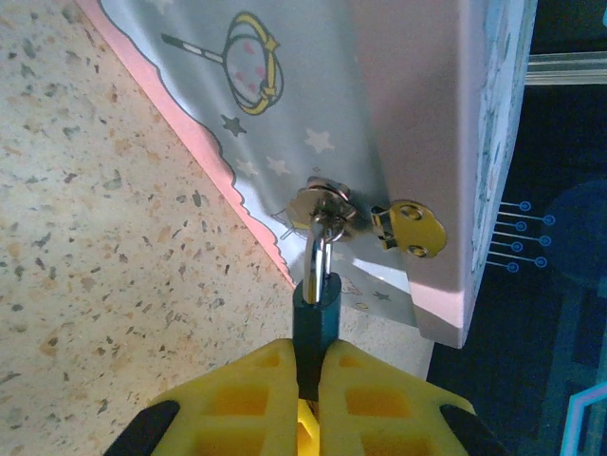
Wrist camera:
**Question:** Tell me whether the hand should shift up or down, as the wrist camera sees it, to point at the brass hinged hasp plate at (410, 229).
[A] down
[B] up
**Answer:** B

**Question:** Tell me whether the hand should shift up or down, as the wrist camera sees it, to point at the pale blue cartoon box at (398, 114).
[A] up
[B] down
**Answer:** A

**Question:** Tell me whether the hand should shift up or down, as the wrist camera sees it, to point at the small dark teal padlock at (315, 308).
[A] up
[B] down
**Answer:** A

